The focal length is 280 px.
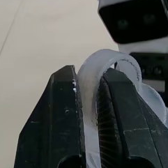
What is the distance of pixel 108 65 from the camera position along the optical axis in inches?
3.74

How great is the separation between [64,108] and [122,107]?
16mm

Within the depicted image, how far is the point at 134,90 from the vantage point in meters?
0.084

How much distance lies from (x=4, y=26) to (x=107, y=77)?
55.5 centimetres

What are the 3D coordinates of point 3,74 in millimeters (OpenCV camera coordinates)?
(-143, -17, 482)

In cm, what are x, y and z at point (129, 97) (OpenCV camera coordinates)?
(1.2, 0.4, 8.0)

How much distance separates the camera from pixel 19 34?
0.571 metres

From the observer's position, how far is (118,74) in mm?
92

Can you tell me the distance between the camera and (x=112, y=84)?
0.278 feet

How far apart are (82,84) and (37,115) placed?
2.6 centimetres

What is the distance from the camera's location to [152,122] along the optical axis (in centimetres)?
7.4

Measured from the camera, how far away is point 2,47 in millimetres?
538

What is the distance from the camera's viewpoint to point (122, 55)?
0.105 metres

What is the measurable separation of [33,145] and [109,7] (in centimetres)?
12.8

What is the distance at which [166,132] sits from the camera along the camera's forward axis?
73 mm

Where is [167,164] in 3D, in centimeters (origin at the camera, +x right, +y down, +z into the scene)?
(1.8, 1.7, 6.5)

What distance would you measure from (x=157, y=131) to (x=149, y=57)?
5.16 inches
